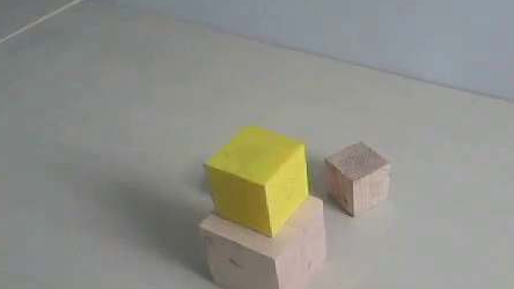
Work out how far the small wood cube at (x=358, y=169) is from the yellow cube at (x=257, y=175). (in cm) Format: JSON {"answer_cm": 16.4}
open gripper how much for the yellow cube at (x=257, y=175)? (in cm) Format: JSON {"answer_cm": 8.9}
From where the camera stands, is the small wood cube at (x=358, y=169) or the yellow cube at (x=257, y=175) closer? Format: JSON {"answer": "yellow cube"}
